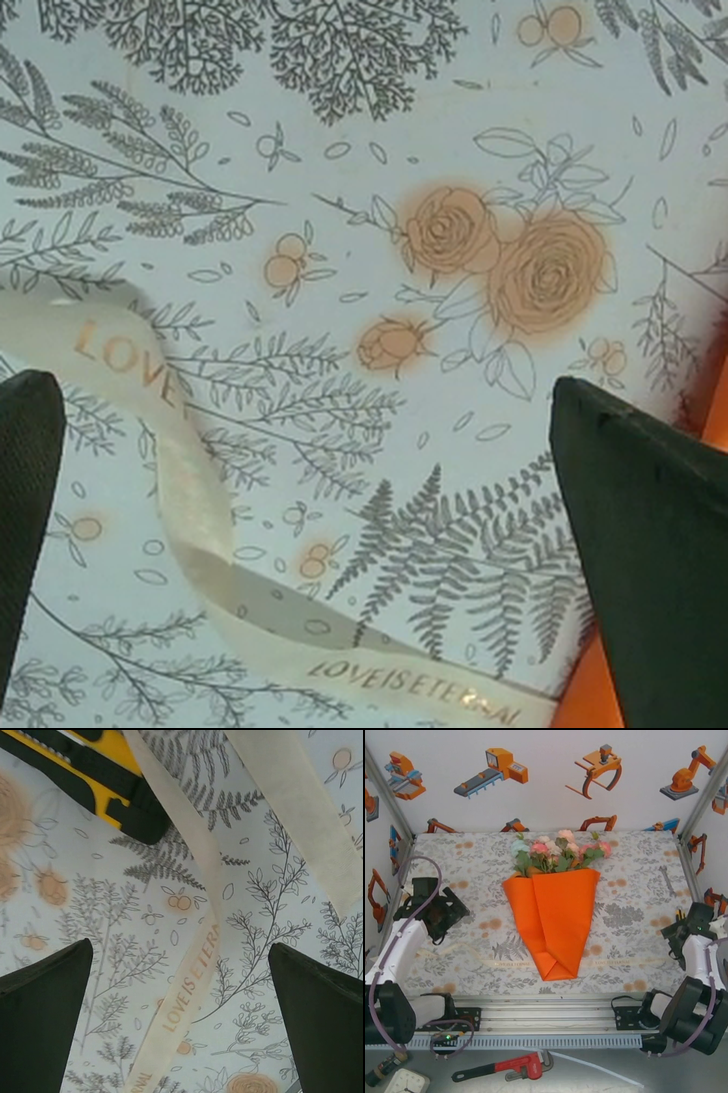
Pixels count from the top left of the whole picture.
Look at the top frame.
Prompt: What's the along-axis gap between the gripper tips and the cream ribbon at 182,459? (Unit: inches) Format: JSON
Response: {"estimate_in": 1.7}

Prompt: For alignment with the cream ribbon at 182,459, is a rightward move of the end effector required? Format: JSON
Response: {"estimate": false}

